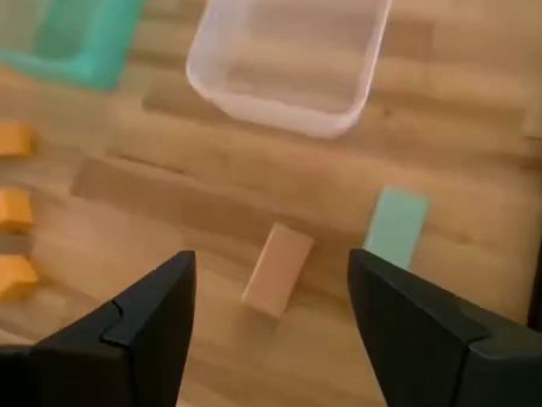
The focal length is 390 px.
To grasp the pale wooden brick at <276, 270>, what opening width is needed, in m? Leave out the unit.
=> 0.031
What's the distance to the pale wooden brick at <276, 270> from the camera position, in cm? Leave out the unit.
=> 28.4
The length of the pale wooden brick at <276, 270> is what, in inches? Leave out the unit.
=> 2.4
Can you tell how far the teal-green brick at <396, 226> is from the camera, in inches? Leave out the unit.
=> 10.4
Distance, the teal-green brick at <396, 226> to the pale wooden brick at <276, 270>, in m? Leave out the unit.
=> 0.089
